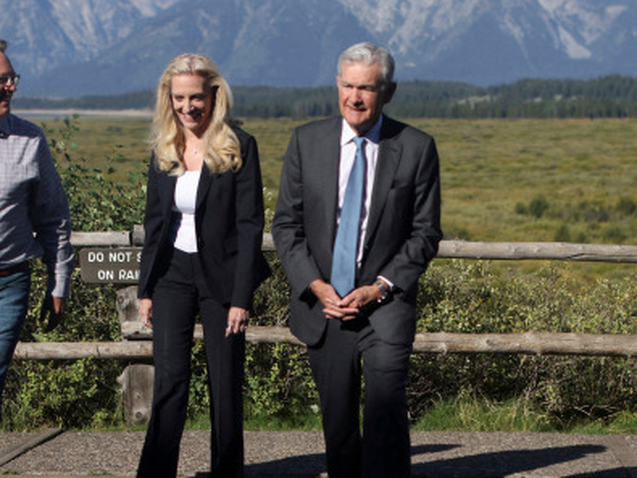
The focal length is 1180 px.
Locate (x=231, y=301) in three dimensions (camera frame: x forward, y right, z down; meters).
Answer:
(4.39, -0.32, 0.23)

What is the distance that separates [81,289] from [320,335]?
136 inches

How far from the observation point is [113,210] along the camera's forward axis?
7.80m

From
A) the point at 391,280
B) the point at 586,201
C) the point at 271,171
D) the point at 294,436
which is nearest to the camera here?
the point at 391,280

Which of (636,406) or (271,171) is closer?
(636,406)

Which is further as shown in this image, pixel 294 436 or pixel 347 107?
pixel 294 436

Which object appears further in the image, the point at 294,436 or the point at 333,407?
the point at 294,436

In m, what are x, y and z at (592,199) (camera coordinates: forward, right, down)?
(47.47, 10.94, -1.58)

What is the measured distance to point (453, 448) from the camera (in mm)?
6070

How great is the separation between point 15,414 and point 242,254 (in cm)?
298

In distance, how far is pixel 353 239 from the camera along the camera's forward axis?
4.18 metres

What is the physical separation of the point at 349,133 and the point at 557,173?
2441 inches

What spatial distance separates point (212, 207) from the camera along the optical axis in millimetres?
4380

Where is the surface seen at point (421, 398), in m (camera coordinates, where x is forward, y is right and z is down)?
(7.44, 0.64, 0.99)

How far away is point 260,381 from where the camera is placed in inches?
279

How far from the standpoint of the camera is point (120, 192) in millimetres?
8064

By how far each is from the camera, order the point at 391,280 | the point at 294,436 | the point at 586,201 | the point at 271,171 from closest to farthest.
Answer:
the point at 391,280 → the point at 294,436 → the point at 586,201 → the point at 271,171

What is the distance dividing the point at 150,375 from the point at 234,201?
7.97ft

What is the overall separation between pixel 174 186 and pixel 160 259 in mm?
280

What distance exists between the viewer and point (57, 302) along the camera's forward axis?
4.54 m

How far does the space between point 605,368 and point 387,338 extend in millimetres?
3694

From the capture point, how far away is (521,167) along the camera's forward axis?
7009cm

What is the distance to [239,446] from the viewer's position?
4569mm
